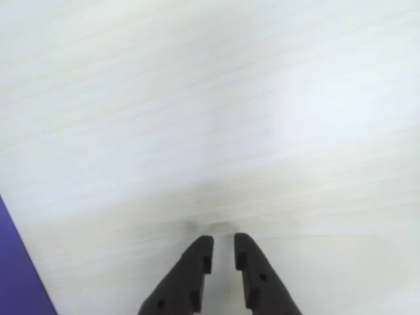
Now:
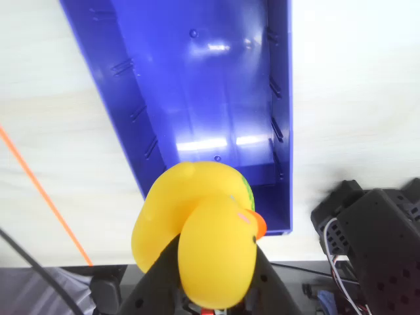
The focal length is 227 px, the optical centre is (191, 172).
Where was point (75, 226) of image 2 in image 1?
out of view
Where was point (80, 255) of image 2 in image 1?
out of view
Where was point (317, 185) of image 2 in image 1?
out of view
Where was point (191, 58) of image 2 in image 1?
out of view
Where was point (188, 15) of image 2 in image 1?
out of view
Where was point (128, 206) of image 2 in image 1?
out of view
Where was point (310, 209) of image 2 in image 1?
out of view
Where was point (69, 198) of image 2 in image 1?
out of view
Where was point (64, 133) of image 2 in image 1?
out of view
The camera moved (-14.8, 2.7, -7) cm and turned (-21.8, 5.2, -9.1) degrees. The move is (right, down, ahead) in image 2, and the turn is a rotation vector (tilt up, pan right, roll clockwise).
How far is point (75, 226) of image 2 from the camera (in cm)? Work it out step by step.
Same point in image 1: out of view, so can't triangulate
Estimated depth ≈ 31.8 cm
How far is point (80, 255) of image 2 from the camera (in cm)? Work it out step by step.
Same point in image 1: out of view, so can't triangulate
Estimated depth ≈ 35.6 cm
